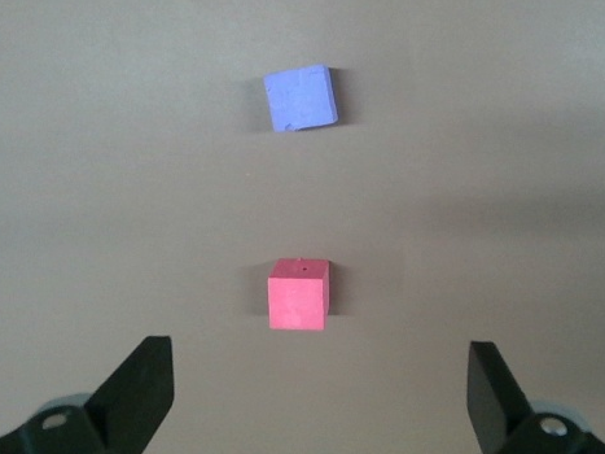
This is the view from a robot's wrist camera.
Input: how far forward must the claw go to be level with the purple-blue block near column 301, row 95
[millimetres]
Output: 349 millimetres
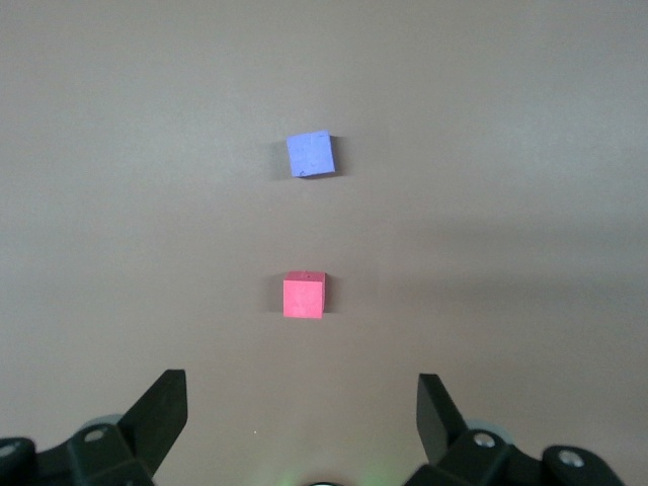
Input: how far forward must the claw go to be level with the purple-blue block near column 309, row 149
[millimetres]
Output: 417 millimetres
